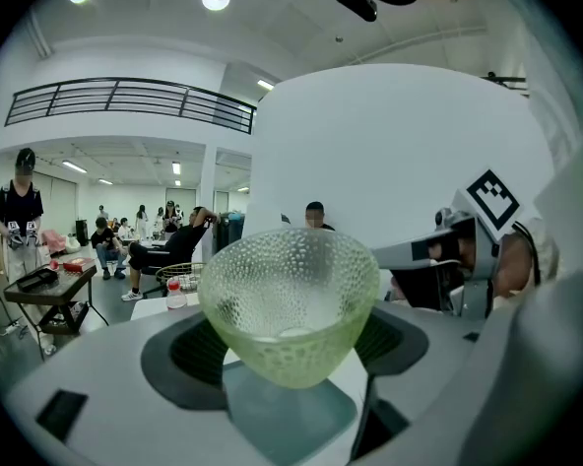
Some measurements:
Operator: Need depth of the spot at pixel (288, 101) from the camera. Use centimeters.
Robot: Close to 194.4 centimeters.
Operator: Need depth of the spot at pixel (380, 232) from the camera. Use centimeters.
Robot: Close to 116.7 centimeters.
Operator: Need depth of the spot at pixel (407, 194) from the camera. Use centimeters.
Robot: Close to 98.8 centimeters.
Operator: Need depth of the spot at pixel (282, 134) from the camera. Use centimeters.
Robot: Close to 208.4 centimeters.
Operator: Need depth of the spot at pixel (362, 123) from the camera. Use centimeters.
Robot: Close to 117.5 centimeters.
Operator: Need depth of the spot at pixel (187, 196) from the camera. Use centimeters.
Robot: Close to 635.7 centimeters.
